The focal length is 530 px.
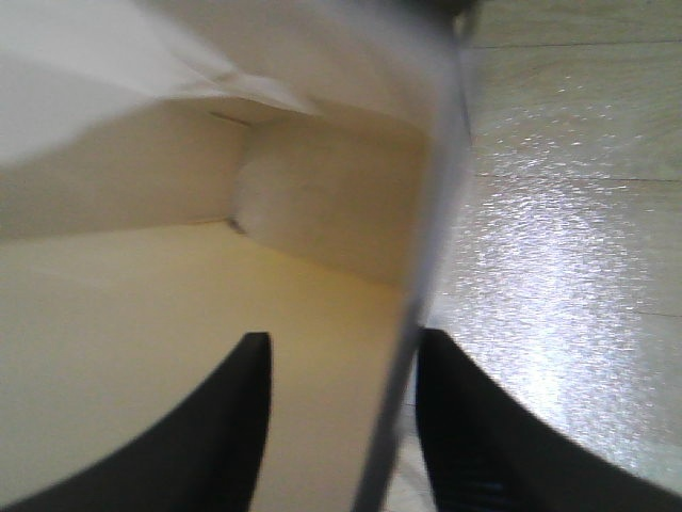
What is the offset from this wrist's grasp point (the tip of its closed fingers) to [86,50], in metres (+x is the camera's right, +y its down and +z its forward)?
(-0.154, -0.143, 0.201)

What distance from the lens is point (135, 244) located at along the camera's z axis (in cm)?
41.2

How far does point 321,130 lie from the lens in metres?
0.545

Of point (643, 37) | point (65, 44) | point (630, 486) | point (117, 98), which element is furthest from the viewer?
point (643, 37)

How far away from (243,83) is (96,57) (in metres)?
0.098

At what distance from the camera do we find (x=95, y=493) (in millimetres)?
61

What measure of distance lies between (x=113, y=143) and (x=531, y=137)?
39.4cm

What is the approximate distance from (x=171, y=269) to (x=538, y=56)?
0.411 meters

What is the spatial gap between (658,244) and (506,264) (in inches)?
5.51

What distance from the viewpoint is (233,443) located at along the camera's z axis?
84 millimetres

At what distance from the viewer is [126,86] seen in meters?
0.377

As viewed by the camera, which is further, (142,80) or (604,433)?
(604,433)

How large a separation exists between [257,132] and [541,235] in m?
0.323

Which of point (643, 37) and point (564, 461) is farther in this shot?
point (643, 37)

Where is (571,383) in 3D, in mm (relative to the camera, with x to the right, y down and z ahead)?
(235, 149, 544)

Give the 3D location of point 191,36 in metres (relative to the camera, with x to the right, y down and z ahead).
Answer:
(-0.090, -0.121, 0.318)

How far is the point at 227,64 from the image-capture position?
344mm

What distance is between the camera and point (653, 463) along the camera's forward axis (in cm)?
52.6

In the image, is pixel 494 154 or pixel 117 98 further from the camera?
pixel 494 154

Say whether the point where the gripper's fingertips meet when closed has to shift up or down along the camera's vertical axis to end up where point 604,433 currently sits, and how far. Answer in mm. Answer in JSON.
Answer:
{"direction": "down", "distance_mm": 167}

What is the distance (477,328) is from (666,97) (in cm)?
28.8

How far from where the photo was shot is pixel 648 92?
510 mm

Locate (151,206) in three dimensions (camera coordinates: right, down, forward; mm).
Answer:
(-163, -27, 454)

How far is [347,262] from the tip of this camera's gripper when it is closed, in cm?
40.5

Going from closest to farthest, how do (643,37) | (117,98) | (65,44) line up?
1. (65,44)
2. (117,98)
3. (643,37)

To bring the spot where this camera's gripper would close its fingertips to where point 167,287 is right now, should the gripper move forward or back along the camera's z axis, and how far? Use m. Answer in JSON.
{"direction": "forward", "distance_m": 0.255}

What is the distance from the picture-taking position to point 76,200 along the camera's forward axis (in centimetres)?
37.2
